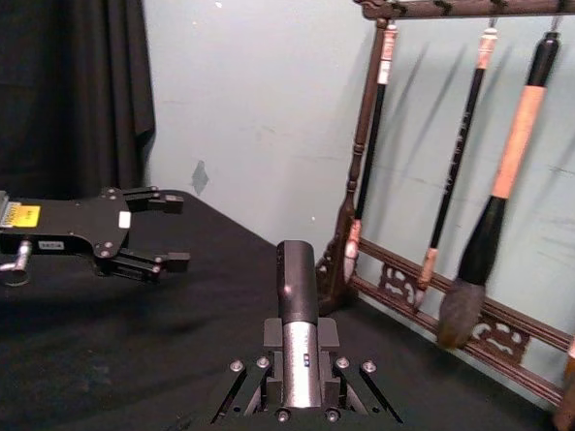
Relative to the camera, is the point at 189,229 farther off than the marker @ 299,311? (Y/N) Y
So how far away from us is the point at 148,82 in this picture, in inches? 35.8 in
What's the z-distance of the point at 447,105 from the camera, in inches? 15.1 in
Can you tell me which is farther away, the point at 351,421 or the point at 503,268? The point at 503,268
